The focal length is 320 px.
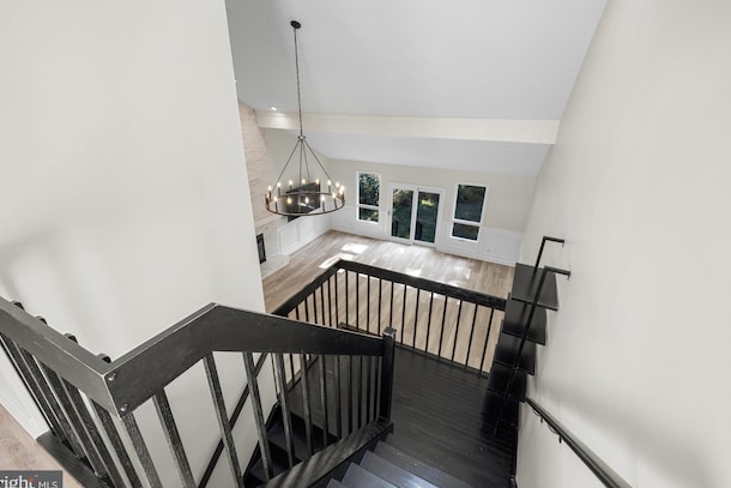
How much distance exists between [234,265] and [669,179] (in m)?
1.82

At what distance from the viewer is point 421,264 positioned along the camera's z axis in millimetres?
7720

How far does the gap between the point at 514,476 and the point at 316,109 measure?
17.5 ft

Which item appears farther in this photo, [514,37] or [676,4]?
[514,37]

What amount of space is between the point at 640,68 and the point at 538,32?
5.88ft

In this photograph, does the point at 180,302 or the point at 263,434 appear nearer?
the point at 263,434

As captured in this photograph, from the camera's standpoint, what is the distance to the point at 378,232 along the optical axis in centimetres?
906

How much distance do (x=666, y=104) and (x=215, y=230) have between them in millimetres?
1837

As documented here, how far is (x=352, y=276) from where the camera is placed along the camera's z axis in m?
6.68

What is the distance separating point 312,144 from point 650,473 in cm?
798

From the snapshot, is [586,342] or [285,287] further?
[285,287]

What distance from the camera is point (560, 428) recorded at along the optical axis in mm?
1156

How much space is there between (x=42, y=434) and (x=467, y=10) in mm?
3568

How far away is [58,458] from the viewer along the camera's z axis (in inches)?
39.5

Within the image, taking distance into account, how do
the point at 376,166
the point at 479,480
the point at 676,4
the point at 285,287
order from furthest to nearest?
the point at 376,166
the point at 285,287
the point at 479,480
the point at 676,4

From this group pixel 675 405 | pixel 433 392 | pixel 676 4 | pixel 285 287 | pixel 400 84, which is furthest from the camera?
pixel 285 287

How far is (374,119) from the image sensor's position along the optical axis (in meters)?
5.17

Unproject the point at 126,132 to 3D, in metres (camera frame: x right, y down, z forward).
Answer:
(-0.85, -0.40, 1.13)

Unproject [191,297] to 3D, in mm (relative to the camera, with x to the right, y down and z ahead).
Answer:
(-837, 256, 1527)

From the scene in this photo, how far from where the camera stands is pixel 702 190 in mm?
721

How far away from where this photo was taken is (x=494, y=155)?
6018 mm

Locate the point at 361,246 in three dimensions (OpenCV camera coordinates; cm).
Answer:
(-12, 5, 864)

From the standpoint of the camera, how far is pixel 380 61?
3.58 m
